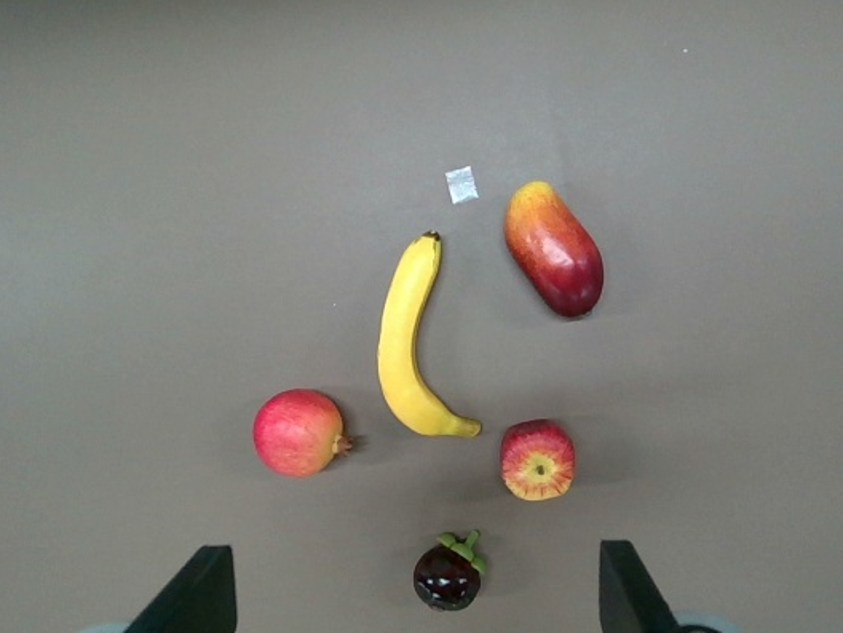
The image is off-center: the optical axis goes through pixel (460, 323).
Operator: Please provide the camera-relative position of the apple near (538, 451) as an (x, y, z) triple in inches, using the convention x right, y up, z forward.
Robot: (2.6, -4.2, 20.5)
Operator: Can you work out the 3D position of the banana relative to the camera? Please use x right, y up, z forward and give the numbers in inches.
Robot: (-1.7, -2.6, 21.8)
